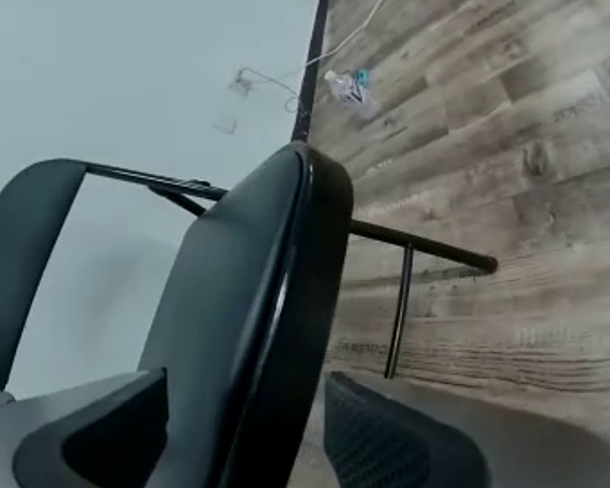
Which would the camera see as farther away: the point at (60, 106) or the point at (289, 52)?
Options: the point at (289, 52) | the point at (60, 106)
the point at (289, 52)
Pick the farther one: the point at (225, 52) or the point at (124, 29).
Options: the point at (124, 29) | the point at (225, 52)
the point at (225, 52)
Is the point at (126, 26) out past 20 inches from the camera?
Options: Yes | No
Yes
need distance the point at (124, 29) to the point at (60, 106)
Options: 31.4 inches | 5.6 inches | 17.7 inches | 10.0 inches
17.7 inches
If you stretched a string from the point at (289, 52) straight to the point at (339, 156), how long would it be?
Options: 58.9 inches | 118.6 inches | 238.5 inches | 29.3 inches
29.3 inches
What distance separates the point at (339, 156) from the camera?
Options: 35.7 inches | 18.6 inches | 9.7 inches | 5.1 inches
35.7 inches
camera to the point at (135, 101) distance pls
Options: 27.7 inches | 40.2 inches
27.7 inches
